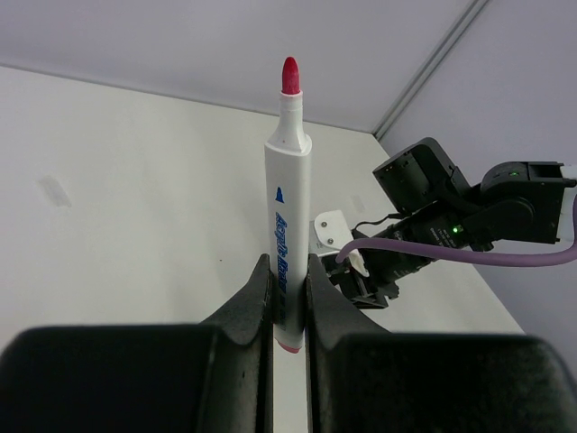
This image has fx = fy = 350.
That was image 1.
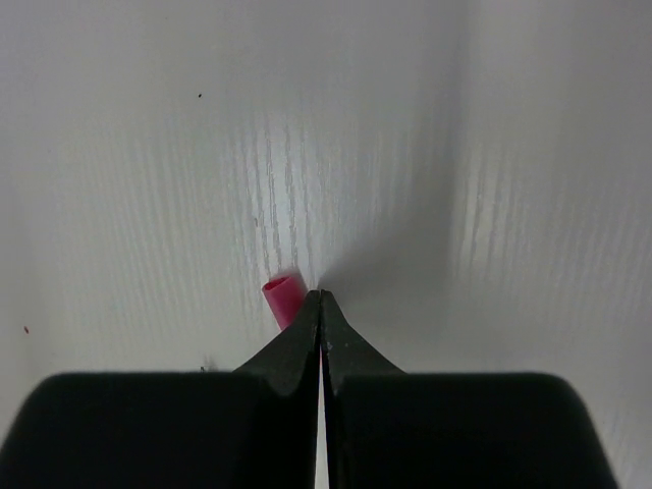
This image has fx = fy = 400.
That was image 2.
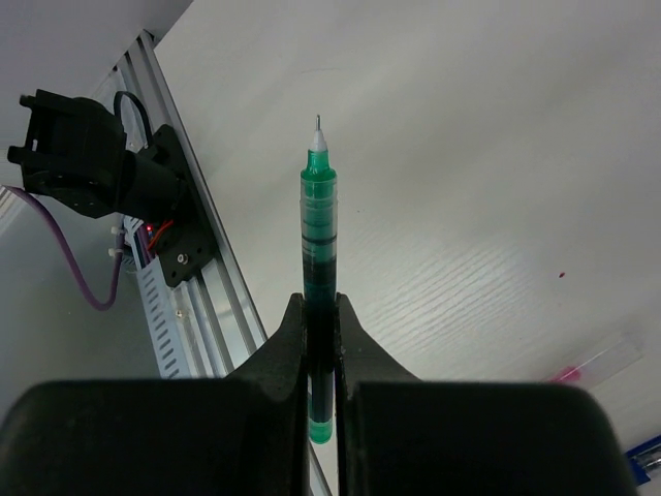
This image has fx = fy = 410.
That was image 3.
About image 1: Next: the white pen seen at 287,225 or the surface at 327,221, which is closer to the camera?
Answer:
I'd say the white pen seen at 287,225.
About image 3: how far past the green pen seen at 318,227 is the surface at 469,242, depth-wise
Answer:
My estimate is 6.4 inches.
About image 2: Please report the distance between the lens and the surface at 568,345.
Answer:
5.4 inches from the camera.
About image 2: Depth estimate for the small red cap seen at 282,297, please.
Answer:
5.9 inches from the camera.
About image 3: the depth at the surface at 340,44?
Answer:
The surface at 340,44 sits about 14.6 inches away.
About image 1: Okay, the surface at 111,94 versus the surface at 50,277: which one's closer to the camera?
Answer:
Pretty sure it's the surface at 50,277.
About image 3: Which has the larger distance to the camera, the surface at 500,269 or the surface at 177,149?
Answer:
Farther: the surface at 177,149
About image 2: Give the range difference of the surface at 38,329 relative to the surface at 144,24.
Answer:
Roughly 2.0 inches farther from the camera.
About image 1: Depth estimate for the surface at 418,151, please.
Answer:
The depth is 13.3 inches.
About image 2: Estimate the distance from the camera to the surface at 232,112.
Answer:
Somewhere near 5.5 inches.
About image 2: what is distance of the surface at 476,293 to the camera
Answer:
About 5.5 inches.
